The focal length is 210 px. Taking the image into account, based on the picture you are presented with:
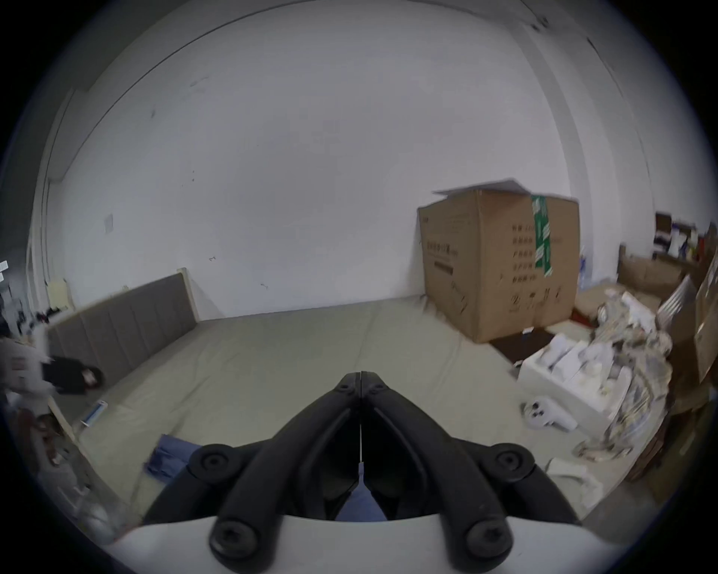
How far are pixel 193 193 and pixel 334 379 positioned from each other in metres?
1.395

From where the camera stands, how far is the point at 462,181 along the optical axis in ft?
3.402

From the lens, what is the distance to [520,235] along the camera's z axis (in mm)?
522

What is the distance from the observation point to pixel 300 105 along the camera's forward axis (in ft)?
2.977

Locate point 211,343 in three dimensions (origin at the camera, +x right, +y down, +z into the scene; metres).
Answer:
(-0.705, 0.266, 0.832)

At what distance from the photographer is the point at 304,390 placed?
1.679ft

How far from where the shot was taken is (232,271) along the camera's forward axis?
3.752 feet

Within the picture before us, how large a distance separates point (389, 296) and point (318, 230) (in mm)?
540

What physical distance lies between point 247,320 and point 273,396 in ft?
2.429

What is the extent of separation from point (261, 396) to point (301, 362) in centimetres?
18.3

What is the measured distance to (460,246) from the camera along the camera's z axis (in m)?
0.667

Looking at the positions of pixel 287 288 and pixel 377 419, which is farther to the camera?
pixel 287 288

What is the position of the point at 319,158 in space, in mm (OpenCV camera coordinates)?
(-211, -697, 1001)

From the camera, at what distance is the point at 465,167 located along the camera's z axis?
101.4cm

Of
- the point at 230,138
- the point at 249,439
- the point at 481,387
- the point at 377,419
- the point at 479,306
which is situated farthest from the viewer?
the point at 230,138

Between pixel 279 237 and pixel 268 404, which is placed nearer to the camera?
pixel 268 404

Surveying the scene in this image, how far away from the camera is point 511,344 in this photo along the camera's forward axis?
0.562 metres

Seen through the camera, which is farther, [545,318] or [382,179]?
[382,179]

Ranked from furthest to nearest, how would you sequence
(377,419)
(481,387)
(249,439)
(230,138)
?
(230,138) → (481,387) → (249,439) → (377,419)

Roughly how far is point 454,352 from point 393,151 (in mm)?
1033

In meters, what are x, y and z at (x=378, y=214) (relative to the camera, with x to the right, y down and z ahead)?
(0.103, -0.391, 1.088)

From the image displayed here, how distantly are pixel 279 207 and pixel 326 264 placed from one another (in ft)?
1.352

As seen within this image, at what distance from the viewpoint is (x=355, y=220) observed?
1.094 meters
